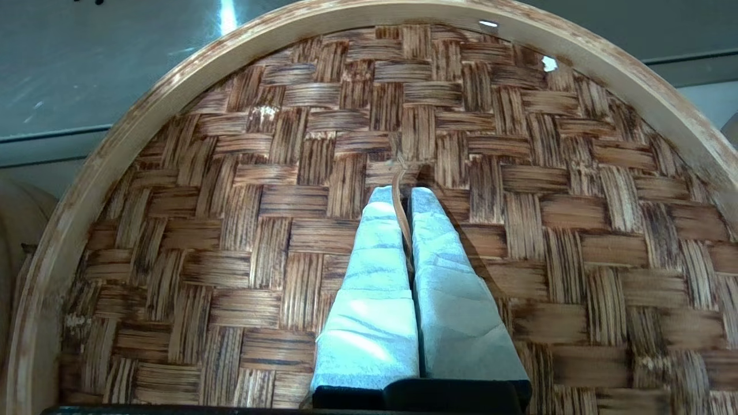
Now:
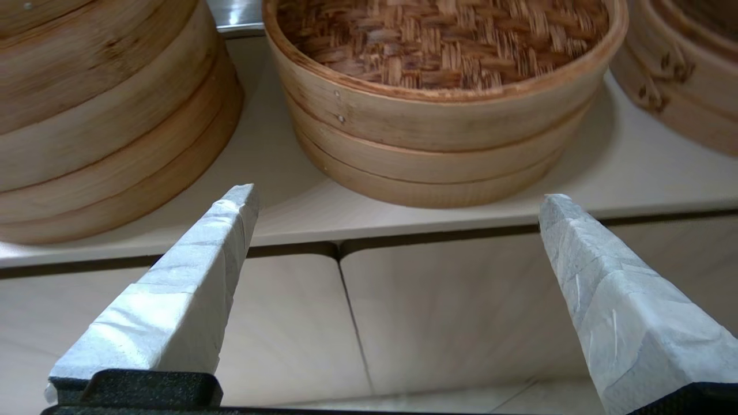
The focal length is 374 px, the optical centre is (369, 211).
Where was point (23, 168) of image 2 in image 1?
out of view
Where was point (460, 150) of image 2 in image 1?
out of view
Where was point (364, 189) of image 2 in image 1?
out of view
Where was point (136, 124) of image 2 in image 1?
out of view
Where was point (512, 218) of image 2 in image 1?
out of view
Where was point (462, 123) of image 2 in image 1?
out of view
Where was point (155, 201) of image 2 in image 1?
out of view
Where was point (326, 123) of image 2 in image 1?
out of view
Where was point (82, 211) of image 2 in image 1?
out of view
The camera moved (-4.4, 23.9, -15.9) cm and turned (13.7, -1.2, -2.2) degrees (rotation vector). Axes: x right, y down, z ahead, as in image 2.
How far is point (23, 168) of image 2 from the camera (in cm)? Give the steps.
Same point in image 1: out of view, so can't triangulate
Depth ≈ 23.9 cm
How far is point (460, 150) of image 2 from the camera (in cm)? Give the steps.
Same point in image 1: out of view, so can't triangulate
Depth ≈ 26.4 cm
